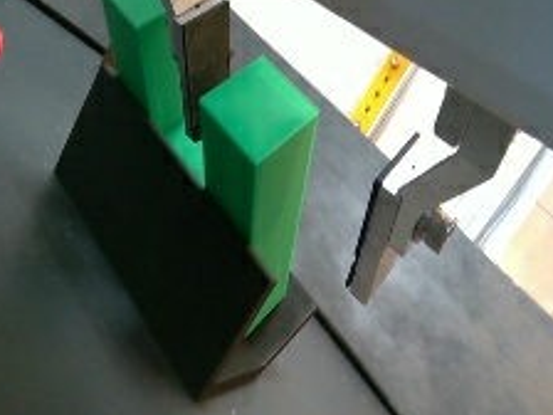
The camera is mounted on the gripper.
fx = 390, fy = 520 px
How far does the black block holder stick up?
Approximately 4.6 cm.
